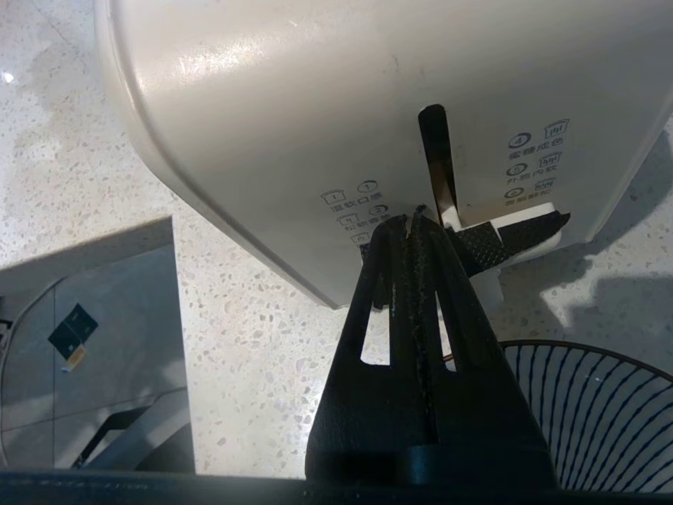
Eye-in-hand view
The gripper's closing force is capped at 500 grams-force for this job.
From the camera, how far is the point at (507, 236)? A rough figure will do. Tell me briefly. The depth of the point at (507, 236) is 12 cm.
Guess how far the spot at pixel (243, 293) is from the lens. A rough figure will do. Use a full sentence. The distance between the camera and the spot at pixel (243, 293) comes out to 25 cm.
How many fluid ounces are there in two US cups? Two US cups hold 16 US fluid ounces.
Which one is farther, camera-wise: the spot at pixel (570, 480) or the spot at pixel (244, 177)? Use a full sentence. Of the spot at pixel (570, 480) and the spot at pixel (244, 177), the one with the larger depth is the spot at pixel (570, 480).
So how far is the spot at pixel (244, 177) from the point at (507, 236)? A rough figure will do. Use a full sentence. The vector from the spot at pixel (244, 177) to the point at (507, 236) has a length of 7 cm.
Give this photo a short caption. Gripper reaching toward a toaster-like appliance
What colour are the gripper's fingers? Black
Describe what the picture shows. A black gripper reaches toward the slotted side of a pale appliance on a speckled counter, with part of a striped round dish at the lower right.
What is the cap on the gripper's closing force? 500 grams-force
